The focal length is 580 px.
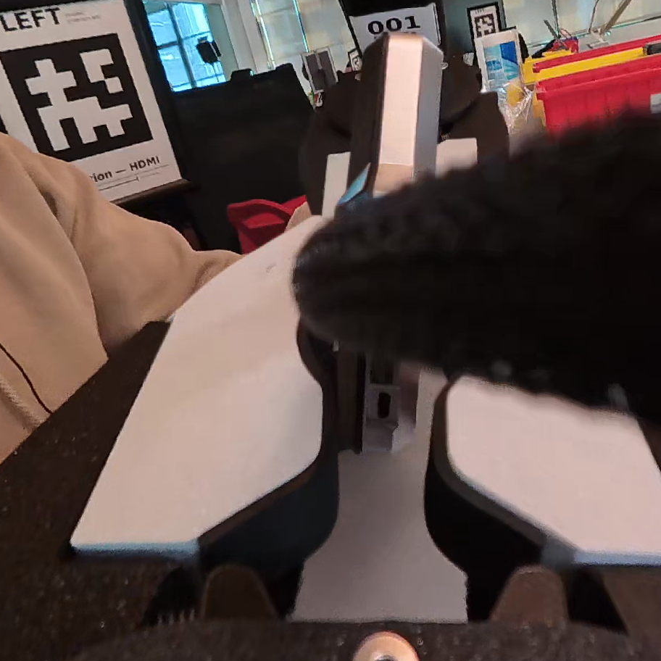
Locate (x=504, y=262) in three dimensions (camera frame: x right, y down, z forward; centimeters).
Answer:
(1.5, -0.6, 4.8)

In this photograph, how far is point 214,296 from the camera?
0.338 feet

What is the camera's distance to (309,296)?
0.08 metres

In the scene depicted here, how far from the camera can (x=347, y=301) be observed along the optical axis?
0.07m

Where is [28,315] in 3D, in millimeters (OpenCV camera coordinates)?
(-212, -15, 440)

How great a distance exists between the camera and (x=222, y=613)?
6.1 centimetres

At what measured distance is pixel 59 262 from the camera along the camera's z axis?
0.46 meters

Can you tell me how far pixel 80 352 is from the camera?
18.00 inches

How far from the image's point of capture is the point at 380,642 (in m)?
0.06

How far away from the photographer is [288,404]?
0.271ft

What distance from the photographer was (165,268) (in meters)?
0.51
